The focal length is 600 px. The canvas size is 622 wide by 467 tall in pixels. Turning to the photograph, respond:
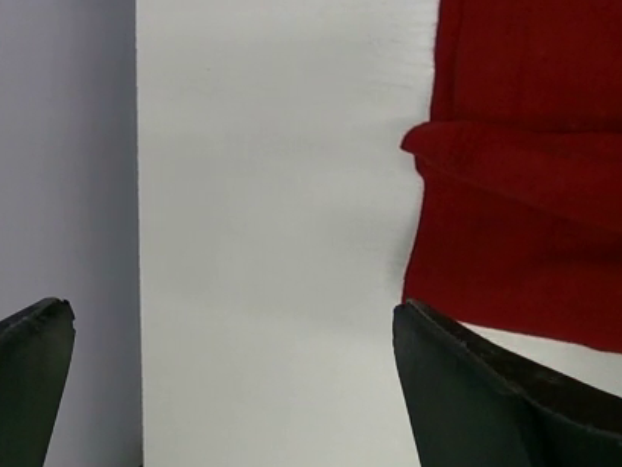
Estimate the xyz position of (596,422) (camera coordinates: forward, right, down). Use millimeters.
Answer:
(74, 34, 23)

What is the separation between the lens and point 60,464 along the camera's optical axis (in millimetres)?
372

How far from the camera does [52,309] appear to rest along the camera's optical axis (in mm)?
133

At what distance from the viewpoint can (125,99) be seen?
0.356m

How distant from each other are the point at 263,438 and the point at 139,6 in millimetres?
250

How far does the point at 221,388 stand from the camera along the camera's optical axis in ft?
1.135

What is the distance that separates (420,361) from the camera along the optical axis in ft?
0.412

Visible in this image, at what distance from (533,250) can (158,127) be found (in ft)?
0.659

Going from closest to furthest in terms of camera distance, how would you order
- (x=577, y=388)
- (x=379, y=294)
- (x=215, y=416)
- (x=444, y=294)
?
(x=577, y=388), (x=444, y=294), (x=379, y=294), (x=215, y=416)

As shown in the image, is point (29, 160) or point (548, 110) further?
point (29, 160)

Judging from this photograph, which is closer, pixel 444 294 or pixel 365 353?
pixel 444 294

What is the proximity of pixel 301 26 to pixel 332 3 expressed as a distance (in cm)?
1.7

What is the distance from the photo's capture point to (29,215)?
31.1 centimetres

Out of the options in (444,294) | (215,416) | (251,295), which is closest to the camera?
(444,294)

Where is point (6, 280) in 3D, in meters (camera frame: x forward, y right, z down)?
(0.307, -0.165, 0.026)

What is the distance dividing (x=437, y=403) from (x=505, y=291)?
0.146 meters

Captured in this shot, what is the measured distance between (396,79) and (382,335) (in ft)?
0.390

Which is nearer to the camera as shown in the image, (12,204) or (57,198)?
(12,204)

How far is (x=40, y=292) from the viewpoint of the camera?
33.0cm

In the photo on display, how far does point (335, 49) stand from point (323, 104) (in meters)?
0.025

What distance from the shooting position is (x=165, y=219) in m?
0.338

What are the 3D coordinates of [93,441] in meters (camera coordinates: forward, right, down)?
(0.396, -0.150, 0.144)

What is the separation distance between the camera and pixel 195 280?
0.337 meters
